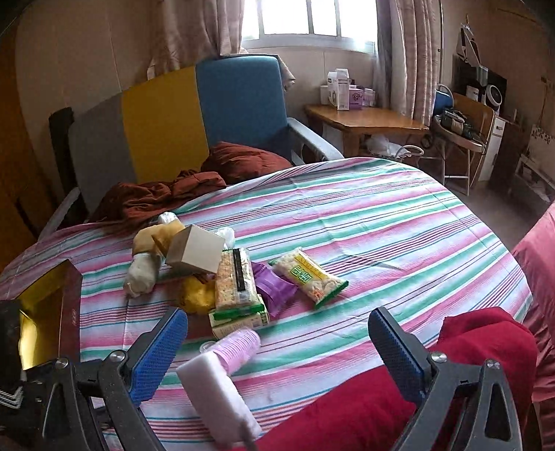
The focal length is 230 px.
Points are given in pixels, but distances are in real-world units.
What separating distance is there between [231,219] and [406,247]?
0.34m

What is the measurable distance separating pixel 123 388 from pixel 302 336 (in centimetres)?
23.8

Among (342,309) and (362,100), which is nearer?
(342,309)

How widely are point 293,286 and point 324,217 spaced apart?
0.601 feet

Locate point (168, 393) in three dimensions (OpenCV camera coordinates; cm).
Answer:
(-13.2, 19.8, 19.3)

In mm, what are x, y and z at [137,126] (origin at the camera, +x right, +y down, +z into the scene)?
(-630, -461, 813)

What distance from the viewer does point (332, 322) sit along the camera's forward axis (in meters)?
0.26

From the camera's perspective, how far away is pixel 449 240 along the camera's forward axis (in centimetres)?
35.4

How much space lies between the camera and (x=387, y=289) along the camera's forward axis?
293 mm

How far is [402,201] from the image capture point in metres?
0.46

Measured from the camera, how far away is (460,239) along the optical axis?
35.2 cm

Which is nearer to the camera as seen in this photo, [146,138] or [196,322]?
[196,322]

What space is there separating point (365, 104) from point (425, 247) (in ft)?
3.79

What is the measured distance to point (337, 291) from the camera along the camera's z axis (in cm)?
29.2

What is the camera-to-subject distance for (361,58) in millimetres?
1100

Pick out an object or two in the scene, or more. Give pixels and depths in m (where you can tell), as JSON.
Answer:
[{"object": "gold-lined box", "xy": [46, 305]}, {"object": "small cardboard box", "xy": [196, 250], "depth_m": 0.268}, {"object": "white sponge block", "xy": [218, 399], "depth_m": 0.148}, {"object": "table", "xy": [393, 220], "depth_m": 0.410}]

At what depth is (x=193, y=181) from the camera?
19.44 inches

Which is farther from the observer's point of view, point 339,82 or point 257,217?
point 339,82
